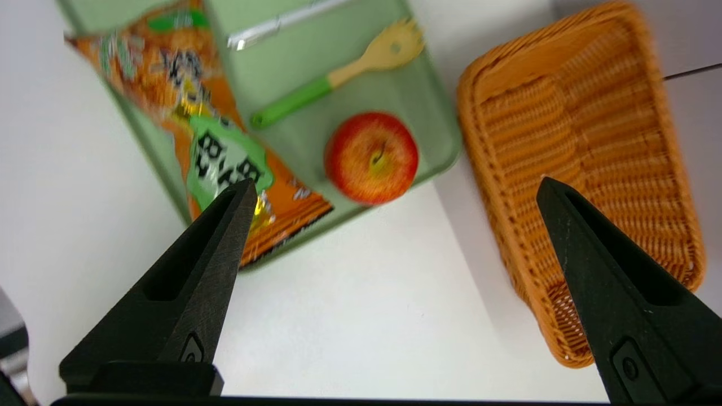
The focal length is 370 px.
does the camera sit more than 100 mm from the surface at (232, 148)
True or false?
True
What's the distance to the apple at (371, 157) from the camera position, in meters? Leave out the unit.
0.287
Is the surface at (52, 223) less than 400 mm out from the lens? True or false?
True
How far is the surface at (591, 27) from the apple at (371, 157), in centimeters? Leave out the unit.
23.6
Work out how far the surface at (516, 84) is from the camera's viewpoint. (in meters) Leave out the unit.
0.386
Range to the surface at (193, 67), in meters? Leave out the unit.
0.263
